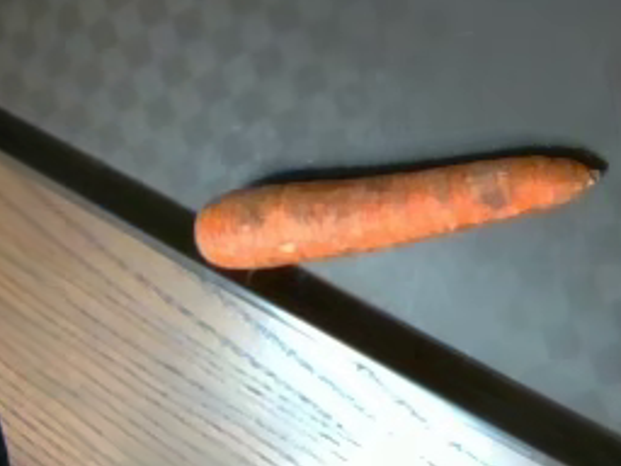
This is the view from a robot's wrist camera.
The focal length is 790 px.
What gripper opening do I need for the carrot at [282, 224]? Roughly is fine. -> Something like 2 centimeters.
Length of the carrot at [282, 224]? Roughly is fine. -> I make the carrot at [282, 224] about 13 centimeters.
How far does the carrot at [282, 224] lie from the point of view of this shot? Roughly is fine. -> The depth is 26 centimeters.
